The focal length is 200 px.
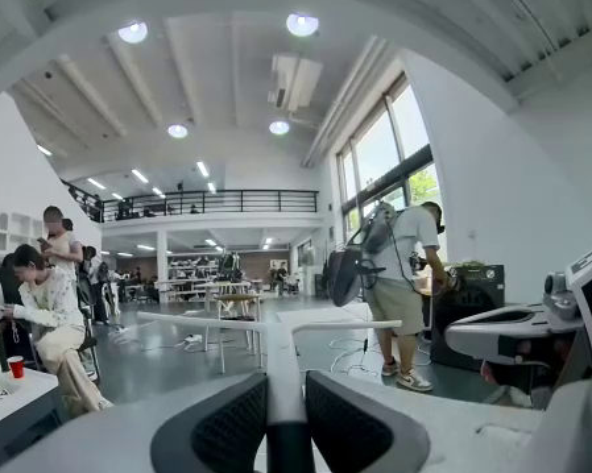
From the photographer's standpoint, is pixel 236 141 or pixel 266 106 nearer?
pixel 266 106

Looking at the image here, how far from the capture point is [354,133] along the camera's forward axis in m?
4.993

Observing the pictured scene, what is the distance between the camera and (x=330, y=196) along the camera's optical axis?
580.4 cm

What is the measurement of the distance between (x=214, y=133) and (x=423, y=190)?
6132 millimetres

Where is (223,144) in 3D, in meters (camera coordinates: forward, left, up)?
(6.176, 2.297, 3.056)

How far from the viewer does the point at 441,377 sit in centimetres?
114.7

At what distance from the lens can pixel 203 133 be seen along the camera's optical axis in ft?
19.621

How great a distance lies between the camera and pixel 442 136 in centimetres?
232.0

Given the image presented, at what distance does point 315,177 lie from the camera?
6.691 m

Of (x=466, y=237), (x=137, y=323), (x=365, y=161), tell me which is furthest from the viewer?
(x=365, y=161)

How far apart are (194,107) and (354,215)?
5441 millimetres

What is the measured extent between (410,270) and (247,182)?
19.056 feet

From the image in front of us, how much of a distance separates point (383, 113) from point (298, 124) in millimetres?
2553

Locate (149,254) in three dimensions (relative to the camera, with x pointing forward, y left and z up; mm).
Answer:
(5708, 4824, -453)

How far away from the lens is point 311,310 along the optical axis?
151.16 inches

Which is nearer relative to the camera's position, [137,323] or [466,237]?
[466,237]

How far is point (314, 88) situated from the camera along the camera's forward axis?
4.490m
